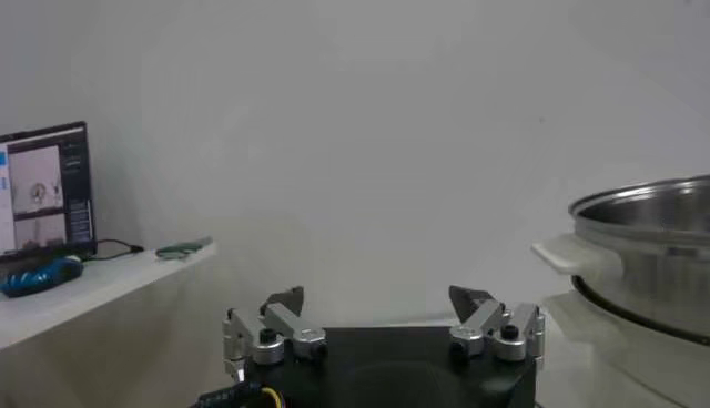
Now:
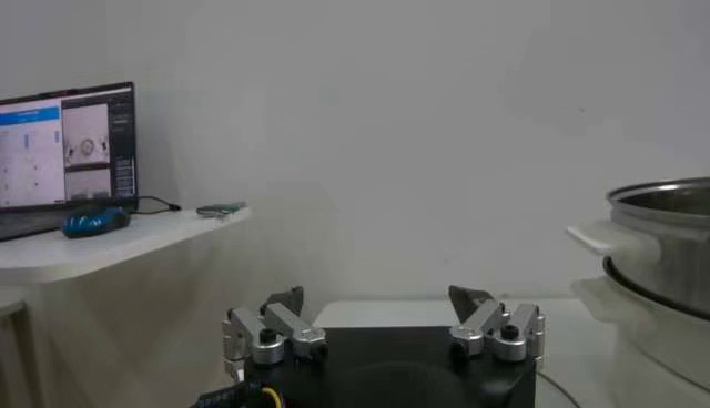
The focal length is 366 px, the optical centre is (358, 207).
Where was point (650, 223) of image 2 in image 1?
[610, 237]
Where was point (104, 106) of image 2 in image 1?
[55, 149]
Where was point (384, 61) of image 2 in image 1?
[343, 86]
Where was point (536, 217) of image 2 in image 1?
[506, 230]
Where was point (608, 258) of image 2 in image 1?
[576, 276]
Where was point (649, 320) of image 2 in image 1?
[620, 337]
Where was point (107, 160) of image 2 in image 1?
[60, 204]
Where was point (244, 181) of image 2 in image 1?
[210, 215]
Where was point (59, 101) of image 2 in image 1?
[5, 146]
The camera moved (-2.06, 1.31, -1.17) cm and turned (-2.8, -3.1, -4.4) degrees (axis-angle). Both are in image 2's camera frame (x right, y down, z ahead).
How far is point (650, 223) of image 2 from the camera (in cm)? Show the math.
Match in image 1: (610, 237)
Lens distortion: small
Without the rotation = (610, 237) rotated by (2.8, 3.1, 4.4) degrees = (637, 241)
Shift in y = 241 - 223 = 18 px
Pixels from centre = 241 - 207 = 34 px
Depth = (focal length * move down - pixels from centre * move ahead) / shift = (366 * 1.31 - 34 * (-1.17)) / 18 = (479.46 - (-39.78)) / 18 = 519.24 / 18 = 28.8 cm
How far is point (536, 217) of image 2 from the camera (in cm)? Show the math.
Match in image 1: (506, 230)
Lens distortion: small
Without the rotation = (506, 230) rotated by (2.8, 3.1, 4.4) degrees = (528, 225)
Shift in x = 528 - 536 = -8 px, too small to triangulate
Depth by eye ≈ 63.8 cm
